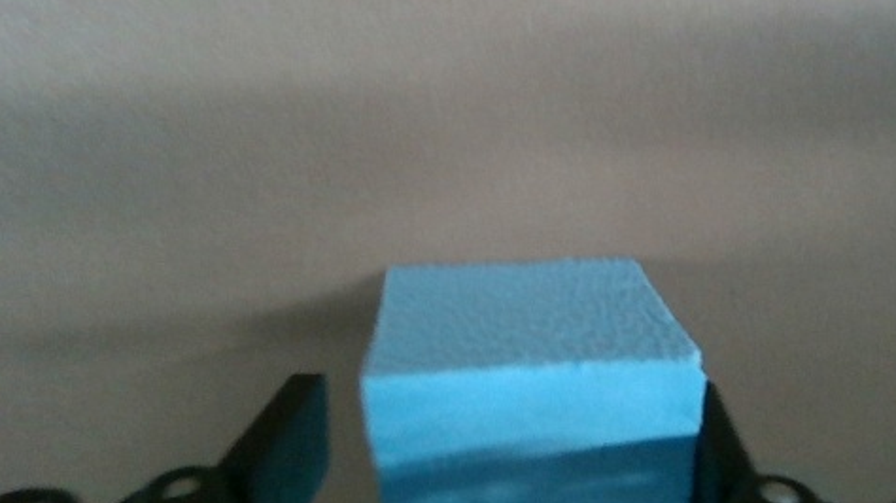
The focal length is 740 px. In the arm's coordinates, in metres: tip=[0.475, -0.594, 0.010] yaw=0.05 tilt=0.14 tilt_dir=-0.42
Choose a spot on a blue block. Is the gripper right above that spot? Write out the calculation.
Blue block: at (534, 415)
Where the gripper would land: (502, 434)
Gap right in the image ~ 0.004 m
Gap up in the image ~ 0.024 m
Image right, in the arm's axes = (cos(yaw), sin(yaw)) = (cos(0.05), sin(0.05)) = (0.999, 0.050)
Image up, in the arm's axes = (-sin(yaw), cos(yaw)) = (-0.050, 0.999)
Move = gap right * image right + gap up * image up = 0.004 * (0.999, 0.050) + 0.024 * (-0.050, 0.999) = (0.003, 0.024) m
Goal = tip + move = (0.475, -0.594) + (0.003, 0.024) = (0.478, -0.570) m
Length of the move = sqrt(0.003**2 + 0.024**2) = 0.024 m
Lined up (within 0.02 m)? 0.024 >= 0.02, so no
